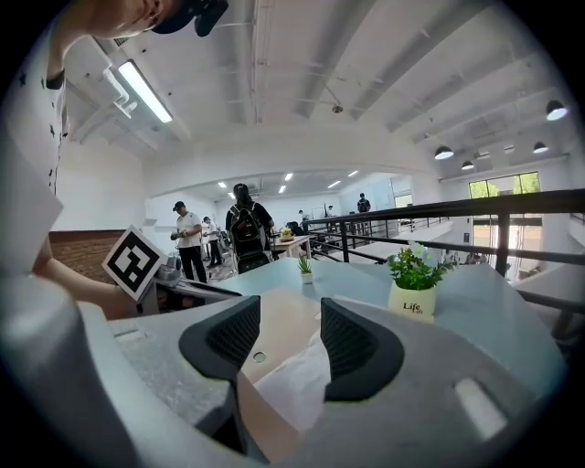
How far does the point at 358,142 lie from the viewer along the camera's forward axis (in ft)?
10.538

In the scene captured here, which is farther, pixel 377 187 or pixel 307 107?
pixel 377 187

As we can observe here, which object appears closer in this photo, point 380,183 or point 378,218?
point 378,218

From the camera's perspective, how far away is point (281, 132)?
9.323 ft

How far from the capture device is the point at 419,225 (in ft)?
13.802

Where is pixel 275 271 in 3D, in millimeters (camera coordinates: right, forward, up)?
(-88, 763, -234)

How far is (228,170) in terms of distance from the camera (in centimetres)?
263.8

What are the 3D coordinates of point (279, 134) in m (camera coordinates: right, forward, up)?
(-0.275, 2.831, 2.248)

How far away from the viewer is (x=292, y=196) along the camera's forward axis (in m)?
5.356

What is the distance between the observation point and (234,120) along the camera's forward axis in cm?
248.7

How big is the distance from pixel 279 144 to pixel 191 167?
203.6 centimetres

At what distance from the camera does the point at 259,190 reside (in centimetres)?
521.5

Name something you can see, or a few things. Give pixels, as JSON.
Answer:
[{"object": "white sheet", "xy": [293, 378]}]

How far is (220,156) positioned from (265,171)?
106.5 centimetres

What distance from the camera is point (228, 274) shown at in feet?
10.672

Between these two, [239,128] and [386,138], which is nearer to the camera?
[239,128]

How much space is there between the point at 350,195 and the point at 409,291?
5.786 metres

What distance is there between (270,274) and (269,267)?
146 mm
